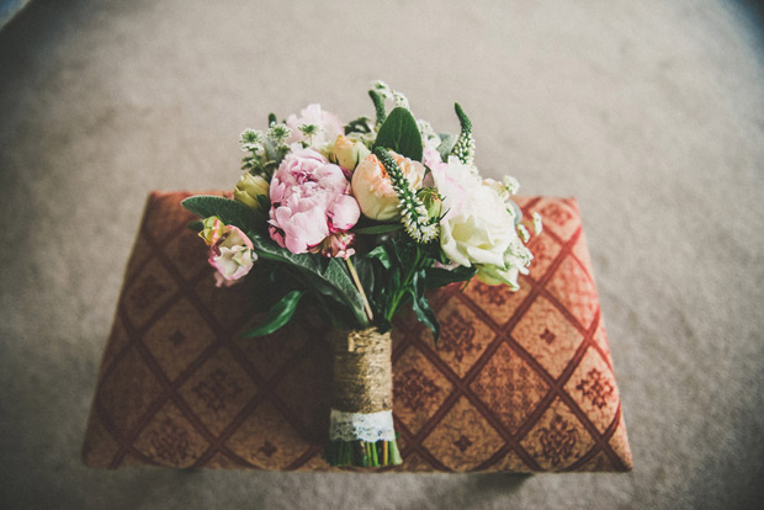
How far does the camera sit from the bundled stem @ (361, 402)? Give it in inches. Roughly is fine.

That's 19 inches.

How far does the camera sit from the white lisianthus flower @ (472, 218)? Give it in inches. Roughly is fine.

That's 15 inches.

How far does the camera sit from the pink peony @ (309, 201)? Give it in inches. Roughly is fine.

That's 14 inches.

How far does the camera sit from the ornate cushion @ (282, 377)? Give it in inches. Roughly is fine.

That's 22 inches.

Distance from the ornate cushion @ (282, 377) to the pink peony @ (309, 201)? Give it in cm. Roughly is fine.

I'd say 27 centimetres.

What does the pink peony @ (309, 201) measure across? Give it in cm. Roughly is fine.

Probably around 7 centimetres.

